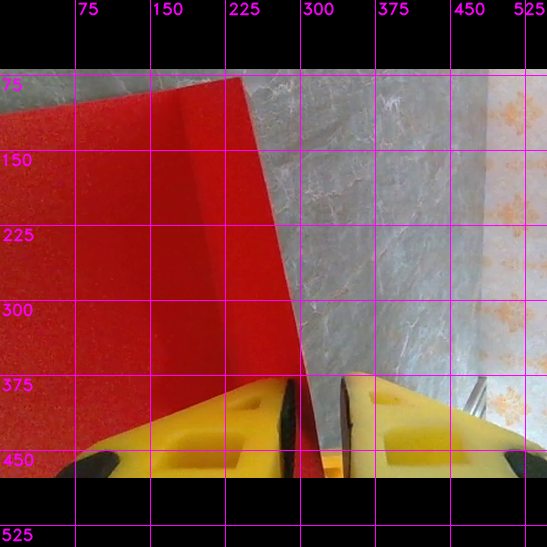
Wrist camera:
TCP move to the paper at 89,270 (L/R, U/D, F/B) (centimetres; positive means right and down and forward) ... (-6, -1, +3)
